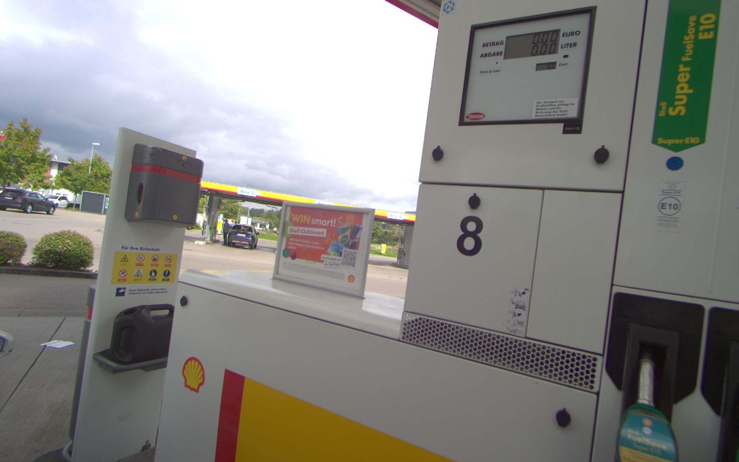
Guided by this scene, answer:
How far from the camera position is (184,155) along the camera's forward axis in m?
2.20

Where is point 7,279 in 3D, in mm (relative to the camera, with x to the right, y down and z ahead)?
(-6581, 659, 6864)

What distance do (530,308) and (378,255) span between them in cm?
2931

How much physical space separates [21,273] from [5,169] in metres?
34.4

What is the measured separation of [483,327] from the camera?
8.91 meters

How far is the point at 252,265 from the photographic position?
646 inches

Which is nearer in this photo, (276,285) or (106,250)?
(276,285)

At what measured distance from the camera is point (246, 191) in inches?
929

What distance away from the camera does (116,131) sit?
75.1 inches

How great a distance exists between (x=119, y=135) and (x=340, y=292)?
35.6 ft

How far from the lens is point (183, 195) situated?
201 cm

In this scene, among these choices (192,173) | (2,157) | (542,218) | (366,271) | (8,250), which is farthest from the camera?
(2,157)

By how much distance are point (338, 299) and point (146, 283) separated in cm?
488

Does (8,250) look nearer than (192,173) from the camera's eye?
No

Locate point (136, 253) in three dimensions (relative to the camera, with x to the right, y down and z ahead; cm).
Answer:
(-924, 45, 1494)

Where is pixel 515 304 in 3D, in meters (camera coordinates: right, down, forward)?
(4.12, 1.73, 10.83)

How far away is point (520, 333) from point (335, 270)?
37.8ft

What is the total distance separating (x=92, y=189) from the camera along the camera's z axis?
4822cm

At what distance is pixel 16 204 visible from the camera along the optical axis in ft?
90.9

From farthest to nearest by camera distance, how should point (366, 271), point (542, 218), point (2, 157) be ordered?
point (2, 157) → point (542, 218) → point (366, 271)

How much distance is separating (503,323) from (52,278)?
10.2 m

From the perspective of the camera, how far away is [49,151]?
34372 mm
